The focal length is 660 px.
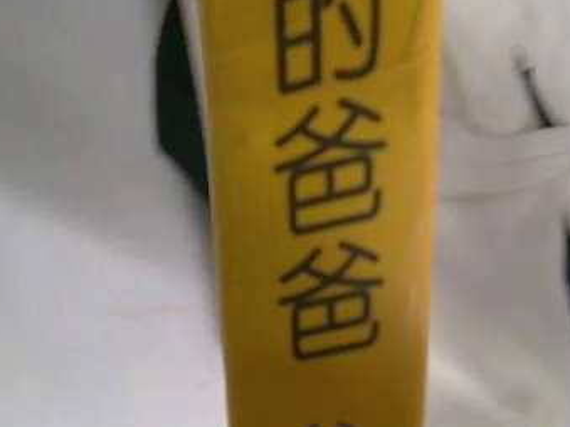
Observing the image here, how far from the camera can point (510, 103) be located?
0.432m

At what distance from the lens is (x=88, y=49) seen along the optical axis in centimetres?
26.6

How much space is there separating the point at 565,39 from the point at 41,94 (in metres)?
0.387

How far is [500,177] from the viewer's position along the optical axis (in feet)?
1.368

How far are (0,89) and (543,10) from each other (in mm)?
364

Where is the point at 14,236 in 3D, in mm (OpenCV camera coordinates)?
(-97, 8, 244)

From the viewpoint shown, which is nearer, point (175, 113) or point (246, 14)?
point (246, 14)

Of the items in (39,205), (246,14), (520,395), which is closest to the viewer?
(246,14)

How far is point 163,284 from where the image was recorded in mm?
287

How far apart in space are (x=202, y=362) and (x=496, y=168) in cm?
22.7

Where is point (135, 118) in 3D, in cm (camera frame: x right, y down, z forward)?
(-6.1, -3.9, 28.0)

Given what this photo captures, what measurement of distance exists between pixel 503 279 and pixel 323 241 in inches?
15.50

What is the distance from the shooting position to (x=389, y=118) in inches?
1.78

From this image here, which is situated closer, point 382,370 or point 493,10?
point 382,370

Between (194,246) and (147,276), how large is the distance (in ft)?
0.090

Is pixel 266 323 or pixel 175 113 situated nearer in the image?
pixel 266 323

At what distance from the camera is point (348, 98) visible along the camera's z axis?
0.045 meters

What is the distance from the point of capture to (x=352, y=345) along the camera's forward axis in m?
0.048

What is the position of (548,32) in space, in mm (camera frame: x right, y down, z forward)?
(187, -128, 464)

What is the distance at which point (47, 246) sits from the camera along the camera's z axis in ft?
0.828

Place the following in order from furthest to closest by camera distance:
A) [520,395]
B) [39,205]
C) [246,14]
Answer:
[520,395]
[39,205]
[246,14]

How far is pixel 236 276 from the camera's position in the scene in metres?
0.048
